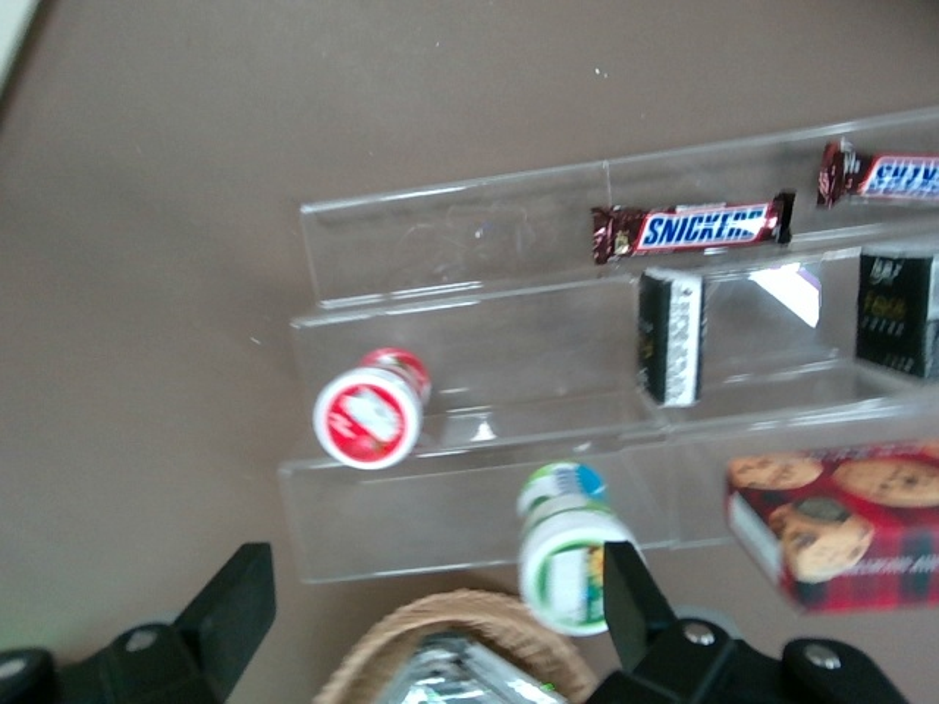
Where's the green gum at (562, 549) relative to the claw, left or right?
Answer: right
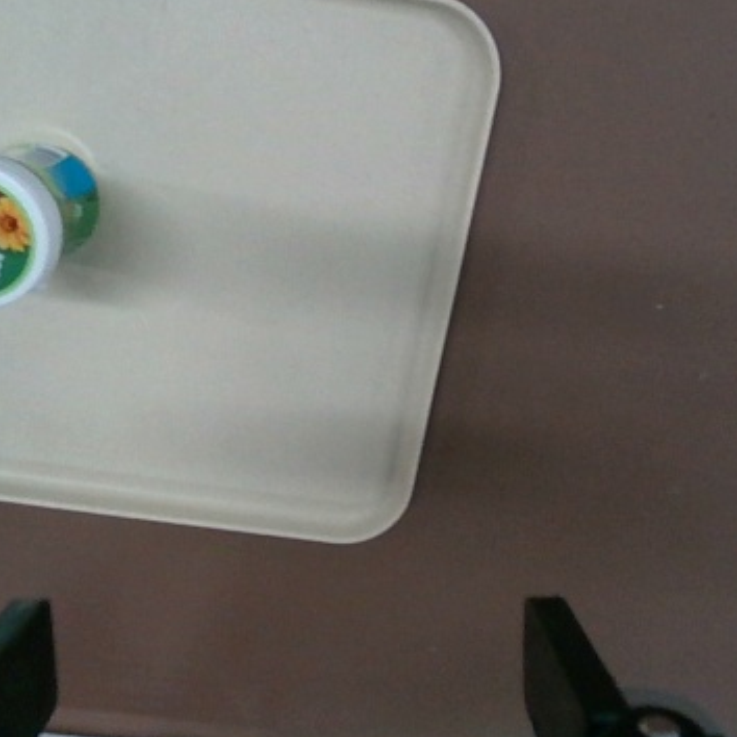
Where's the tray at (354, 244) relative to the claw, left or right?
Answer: right
